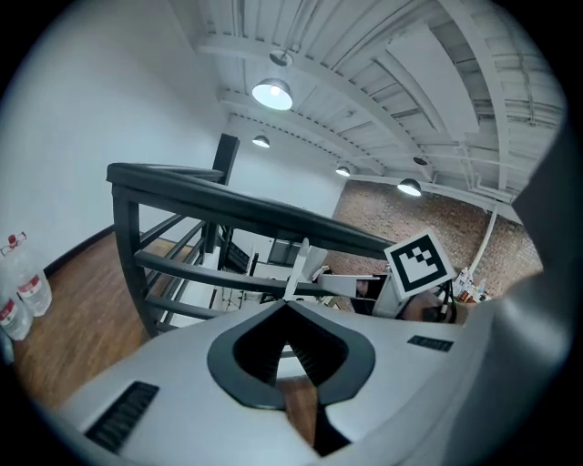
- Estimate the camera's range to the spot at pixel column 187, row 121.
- ~193.4 centimeters
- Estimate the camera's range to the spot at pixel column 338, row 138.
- ~365.4 centimeters
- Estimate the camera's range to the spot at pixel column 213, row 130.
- ~327.1 centimeters
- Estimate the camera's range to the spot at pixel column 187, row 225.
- ~324.3 centimeters
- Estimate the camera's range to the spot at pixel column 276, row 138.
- ~473.8 centimeters
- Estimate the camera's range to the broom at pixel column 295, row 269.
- ~32.1 centimeters
